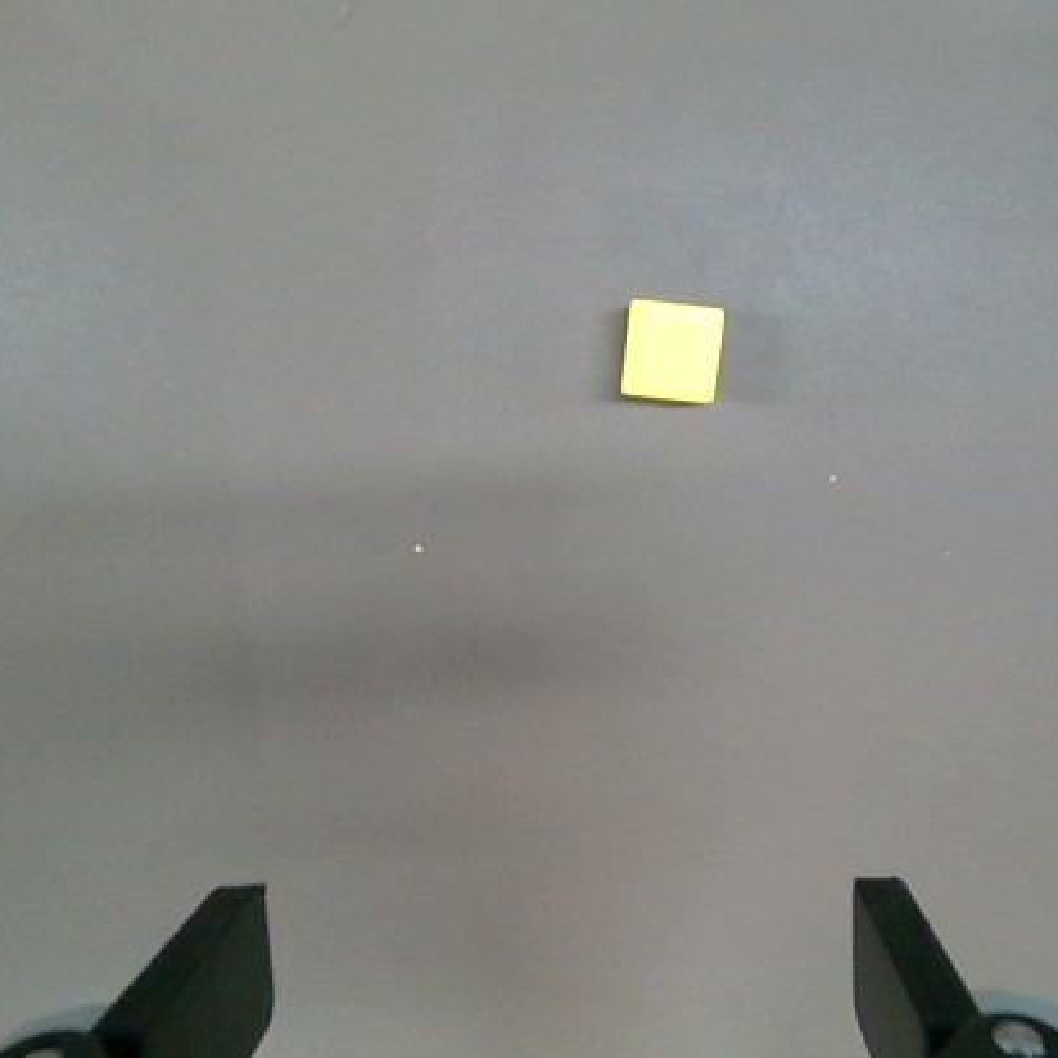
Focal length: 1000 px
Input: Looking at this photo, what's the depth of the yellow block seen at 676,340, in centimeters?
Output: About 52.4 cm
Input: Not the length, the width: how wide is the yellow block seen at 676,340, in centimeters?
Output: About 5.0 cm
